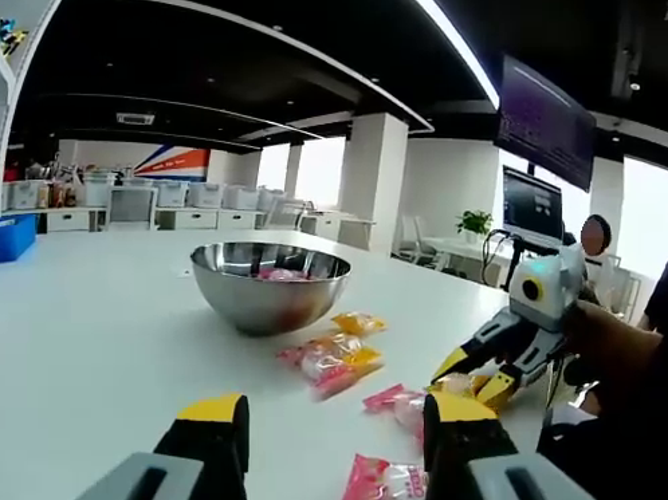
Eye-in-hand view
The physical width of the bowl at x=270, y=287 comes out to 158 millimeters.
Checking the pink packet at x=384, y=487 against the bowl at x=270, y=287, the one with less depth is the pink packet.
